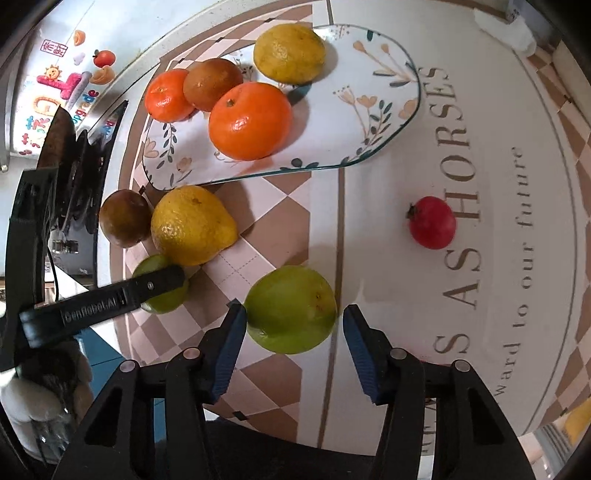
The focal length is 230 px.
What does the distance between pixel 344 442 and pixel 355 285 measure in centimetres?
14.7

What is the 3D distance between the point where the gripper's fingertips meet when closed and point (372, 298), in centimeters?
5.4

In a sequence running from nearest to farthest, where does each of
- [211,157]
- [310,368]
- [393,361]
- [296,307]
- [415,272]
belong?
[393,361], [296,307], [415,272], [310,368], [211,157]

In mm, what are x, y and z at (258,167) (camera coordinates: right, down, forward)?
(-25, -59, 153)

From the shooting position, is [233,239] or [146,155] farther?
[146,155]

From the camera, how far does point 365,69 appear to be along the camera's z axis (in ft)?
0.448

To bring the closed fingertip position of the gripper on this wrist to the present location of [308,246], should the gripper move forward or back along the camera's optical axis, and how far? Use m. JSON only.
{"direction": "forward", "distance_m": 0.033}

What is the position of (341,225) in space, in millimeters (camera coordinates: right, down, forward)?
(33, -17, 154)

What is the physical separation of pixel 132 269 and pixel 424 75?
390mm

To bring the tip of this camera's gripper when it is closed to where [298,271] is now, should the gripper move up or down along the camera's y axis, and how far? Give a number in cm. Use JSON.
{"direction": "up", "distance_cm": 2.5}

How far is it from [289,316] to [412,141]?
0.144m

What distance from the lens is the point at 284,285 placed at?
119mm

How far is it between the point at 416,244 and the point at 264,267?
0.368 ft

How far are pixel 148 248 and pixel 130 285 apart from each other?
153 millimetres

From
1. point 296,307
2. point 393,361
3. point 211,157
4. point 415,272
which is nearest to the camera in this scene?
point 393,361

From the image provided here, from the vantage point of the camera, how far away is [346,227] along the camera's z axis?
153 millimetres

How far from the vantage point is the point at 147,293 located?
0.439 feet

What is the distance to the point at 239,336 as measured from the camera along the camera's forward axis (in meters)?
0.097

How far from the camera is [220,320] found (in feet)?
0.624

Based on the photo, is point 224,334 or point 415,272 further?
point 415,272

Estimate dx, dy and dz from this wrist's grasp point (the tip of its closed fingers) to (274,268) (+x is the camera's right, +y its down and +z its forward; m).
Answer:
(-0.016, -0.023, 0.043)

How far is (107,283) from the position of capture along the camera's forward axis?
28.5 cm

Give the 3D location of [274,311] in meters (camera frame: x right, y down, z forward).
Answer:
(-0.010, 0.031, 0.113)

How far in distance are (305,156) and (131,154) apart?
0.985ft

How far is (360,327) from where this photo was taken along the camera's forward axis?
9.0 cm

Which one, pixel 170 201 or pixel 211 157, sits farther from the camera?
pixel 211 157

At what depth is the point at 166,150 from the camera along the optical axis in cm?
21.0
